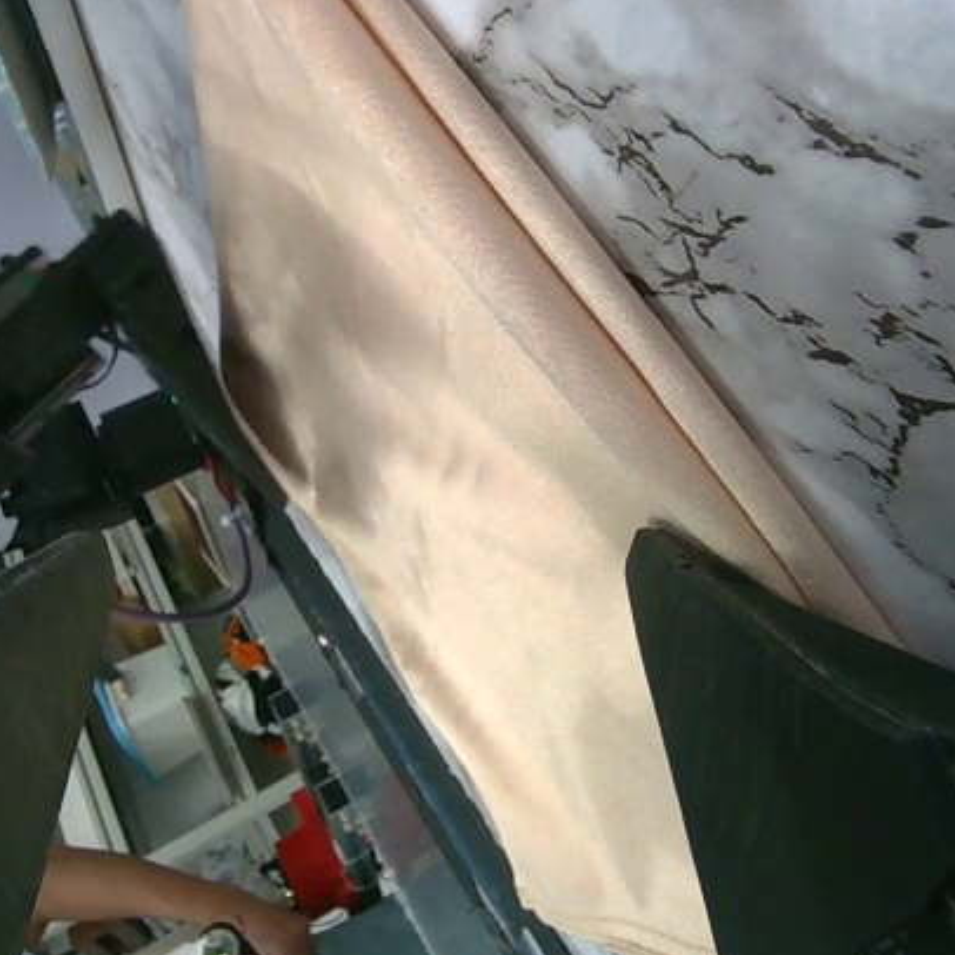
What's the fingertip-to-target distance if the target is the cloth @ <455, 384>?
The cloth @ <455, 384> is 5.8cm away.

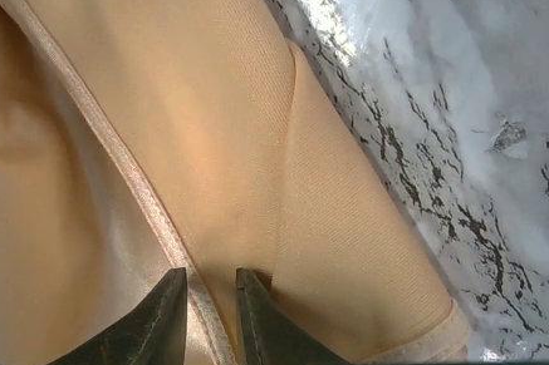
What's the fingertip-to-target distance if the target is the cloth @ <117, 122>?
The cloth @ <117, 122> is 5.6cm away.

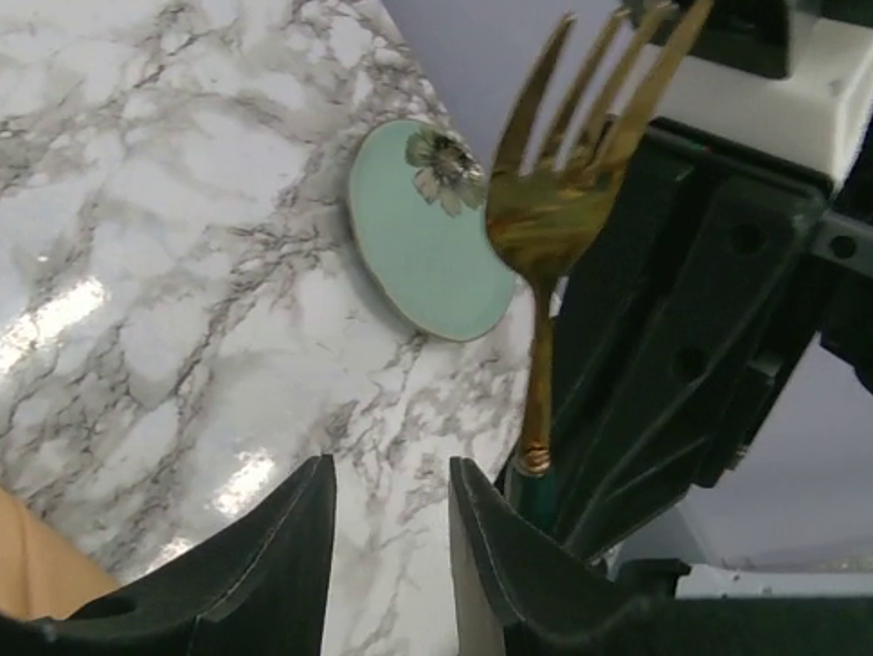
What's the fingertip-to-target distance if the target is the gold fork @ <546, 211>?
The gold fork @ <546, 211> is 6.3cm away.

